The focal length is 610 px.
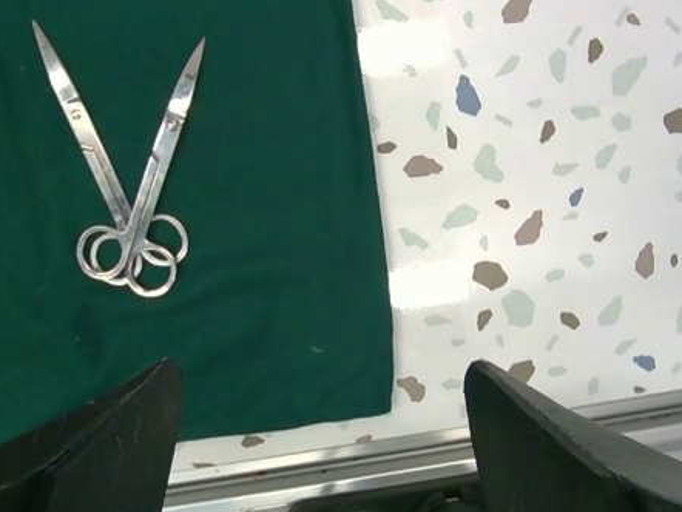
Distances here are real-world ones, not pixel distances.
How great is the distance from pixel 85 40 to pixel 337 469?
0.900ft

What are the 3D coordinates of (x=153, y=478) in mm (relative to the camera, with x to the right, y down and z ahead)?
(-39, 46, 121)

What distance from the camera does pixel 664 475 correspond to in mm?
78

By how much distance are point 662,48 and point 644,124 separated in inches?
1.59

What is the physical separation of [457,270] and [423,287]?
2.2 cm

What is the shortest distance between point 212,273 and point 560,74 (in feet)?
0.717

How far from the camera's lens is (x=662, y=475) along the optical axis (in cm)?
7.8

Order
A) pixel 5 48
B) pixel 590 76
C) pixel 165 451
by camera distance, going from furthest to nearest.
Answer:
pixel 590 76 > pixel 5 48 > pixel 165 451

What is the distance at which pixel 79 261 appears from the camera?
32.3 centimetres

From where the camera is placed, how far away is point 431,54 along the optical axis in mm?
331

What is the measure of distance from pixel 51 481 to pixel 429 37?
11.90 inches

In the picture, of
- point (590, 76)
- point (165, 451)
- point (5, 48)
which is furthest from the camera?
point (590, 76)

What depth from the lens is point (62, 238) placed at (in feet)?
1.056

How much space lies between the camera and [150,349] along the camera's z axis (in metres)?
0.334

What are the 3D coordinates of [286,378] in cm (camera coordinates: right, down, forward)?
(-3.2, 7.0, 34.4)

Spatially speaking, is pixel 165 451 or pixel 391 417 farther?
pixel 391 417

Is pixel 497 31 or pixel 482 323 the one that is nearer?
pixel 497 31

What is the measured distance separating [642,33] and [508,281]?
5.98 inches

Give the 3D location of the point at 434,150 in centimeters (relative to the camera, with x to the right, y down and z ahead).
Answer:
(5.1, -5.7, 33.8)

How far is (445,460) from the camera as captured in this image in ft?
1.201

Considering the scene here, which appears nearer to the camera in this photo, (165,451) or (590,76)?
(165,451)

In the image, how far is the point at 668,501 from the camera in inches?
2.52

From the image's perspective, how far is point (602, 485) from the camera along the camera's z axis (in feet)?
0.249
